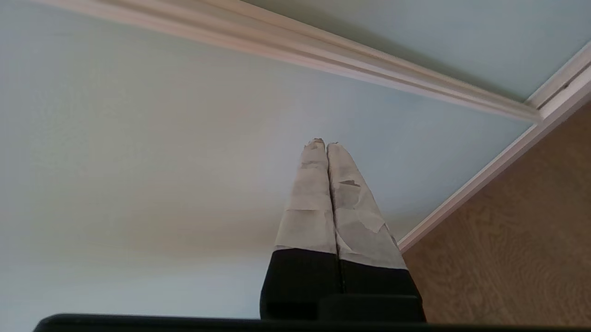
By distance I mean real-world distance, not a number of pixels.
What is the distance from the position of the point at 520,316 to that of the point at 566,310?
8.6 centimetres

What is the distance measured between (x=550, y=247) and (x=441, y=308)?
1.014 ft

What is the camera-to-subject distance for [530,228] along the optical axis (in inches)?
25.91

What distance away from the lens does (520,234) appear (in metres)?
0.671

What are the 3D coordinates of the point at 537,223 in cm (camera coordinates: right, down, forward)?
(52.9, 12.8, 64.9)

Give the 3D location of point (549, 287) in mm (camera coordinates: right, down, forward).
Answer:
(540, 261, 632)

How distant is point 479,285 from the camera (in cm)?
73.1

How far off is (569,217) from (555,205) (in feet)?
0.101

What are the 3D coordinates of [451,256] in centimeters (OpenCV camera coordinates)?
(40.8, 24.0, 78.1)

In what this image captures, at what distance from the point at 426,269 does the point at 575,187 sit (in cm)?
39.2

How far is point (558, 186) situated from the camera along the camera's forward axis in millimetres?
625

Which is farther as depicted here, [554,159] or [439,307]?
[439,307]

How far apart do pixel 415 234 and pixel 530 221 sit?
25.2cm

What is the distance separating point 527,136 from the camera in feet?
1.899

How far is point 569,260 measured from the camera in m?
0.611

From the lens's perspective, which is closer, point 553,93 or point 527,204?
point 553,93

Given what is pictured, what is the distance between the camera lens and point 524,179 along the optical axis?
0.667m

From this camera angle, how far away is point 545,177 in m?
0.641

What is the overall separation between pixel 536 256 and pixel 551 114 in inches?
12.60

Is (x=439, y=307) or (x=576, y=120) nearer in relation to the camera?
(x=576, y=120)

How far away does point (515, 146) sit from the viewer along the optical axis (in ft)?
1.946
